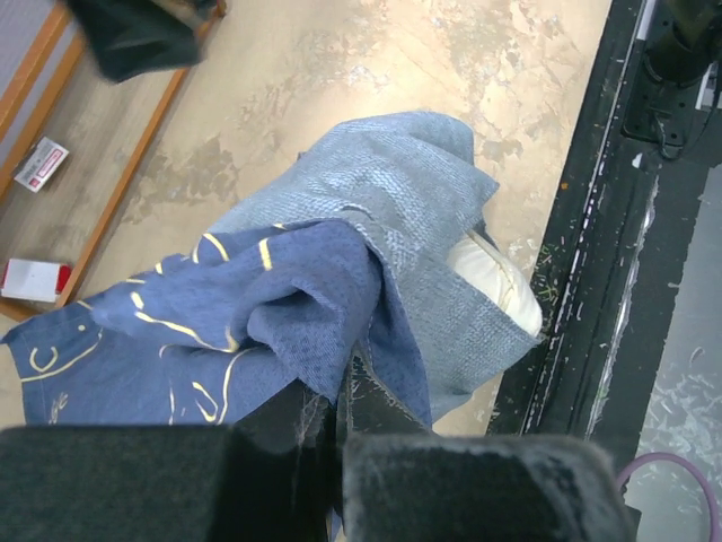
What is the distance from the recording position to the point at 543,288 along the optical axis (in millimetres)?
503

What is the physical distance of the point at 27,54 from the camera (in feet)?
1.465

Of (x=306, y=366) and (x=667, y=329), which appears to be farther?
(x=667, y=329)

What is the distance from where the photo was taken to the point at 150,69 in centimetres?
25.7

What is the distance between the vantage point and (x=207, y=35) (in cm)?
61.0

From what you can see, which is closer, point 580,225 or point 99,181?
point 580,225

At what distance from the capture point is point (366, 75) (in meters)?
0.573

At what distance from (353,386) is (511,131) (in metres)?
0.514

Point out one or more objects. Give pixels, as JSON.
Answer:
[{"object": "pillow", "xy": [499, 286]}, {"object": "pillowcase", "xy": [372, 192]}]

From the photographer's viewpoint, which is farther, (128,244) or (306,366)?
(128,244)

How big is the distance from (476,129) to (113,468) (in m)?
0.568

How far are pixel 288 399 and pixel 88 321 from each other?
53.4 centimetres

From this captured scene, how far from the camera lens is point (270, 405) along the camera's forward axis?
0.088 m

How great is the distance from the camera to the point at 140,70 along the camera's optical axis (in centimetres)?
25.8

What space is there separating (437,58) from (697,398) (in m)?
0.495

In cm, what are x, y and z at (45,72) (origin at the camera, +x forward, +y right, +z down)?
(61.4, -45.4, -28.6)

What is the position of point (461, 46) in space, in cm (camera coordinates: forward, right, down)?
(56.5, 12.3, -29.5)

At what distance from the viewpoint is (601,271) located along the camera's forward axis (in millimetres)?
491
